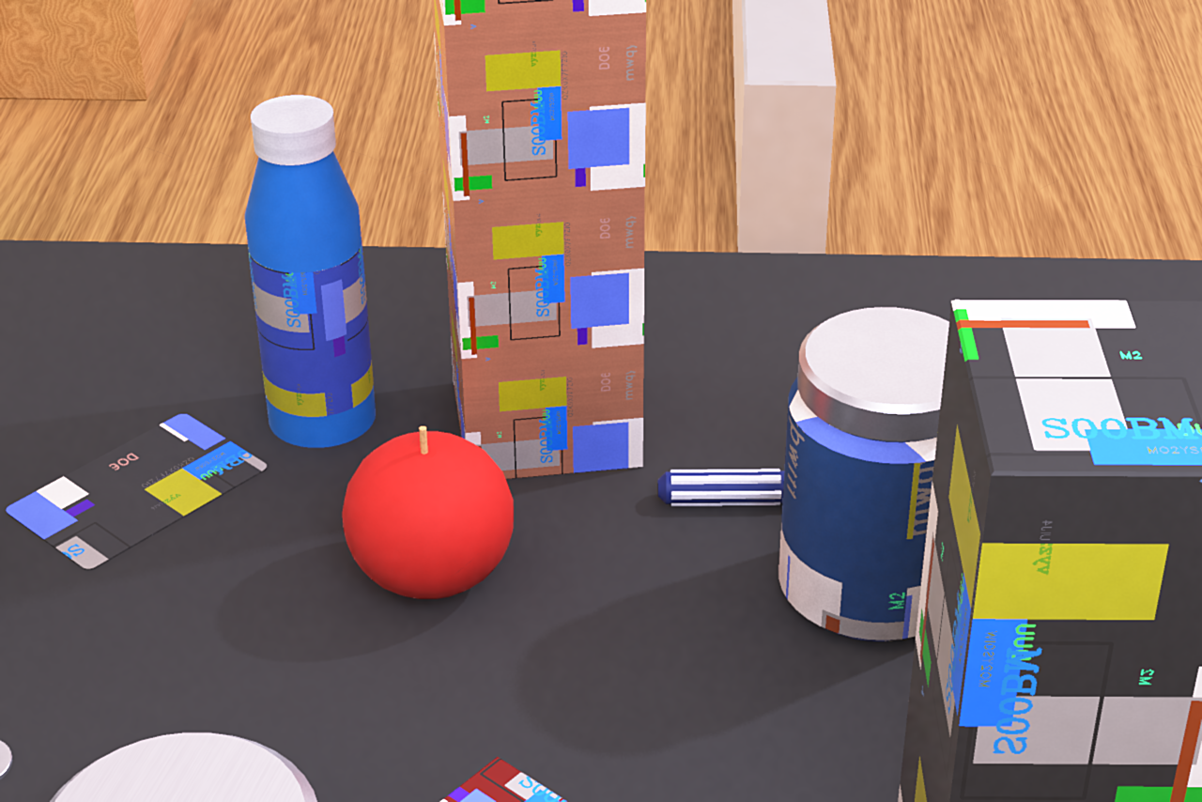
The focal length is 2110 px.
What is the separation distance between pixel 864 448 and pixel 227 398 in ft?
0.97

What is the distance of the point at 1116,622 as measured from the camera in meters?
0.53

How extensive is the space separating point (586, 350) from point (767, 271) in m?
0.18

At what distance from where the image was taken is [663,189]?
274.5 cm

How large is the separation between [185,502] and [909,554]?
0.28 meters

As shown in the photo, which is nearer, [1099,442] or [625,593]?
[1099,442]

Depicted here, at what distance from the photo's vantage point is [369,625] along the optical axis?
747mm

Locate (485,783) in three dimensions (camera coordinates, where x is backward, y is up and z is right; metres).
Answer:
(-0.576, -0.104, -0.032)

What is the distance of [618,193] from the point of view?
2.459 ft

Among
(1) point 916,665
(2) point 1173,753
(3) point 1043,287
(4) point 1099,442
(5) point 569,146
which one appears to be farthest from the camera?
(3) point 1043,287

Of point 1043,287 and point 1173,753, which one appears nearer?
point 1173,753

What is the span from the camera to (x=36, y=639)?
74.2 centimetres

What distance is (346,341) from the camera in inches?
31.94

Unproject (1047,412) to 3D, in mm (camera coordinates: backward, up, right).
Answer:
(-519, -3, 110)

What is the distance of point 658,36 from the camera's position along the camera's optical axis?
3119 mm

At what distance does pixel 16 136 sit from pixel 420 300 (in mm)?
2103

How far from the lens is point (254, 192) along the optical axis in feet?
2.57
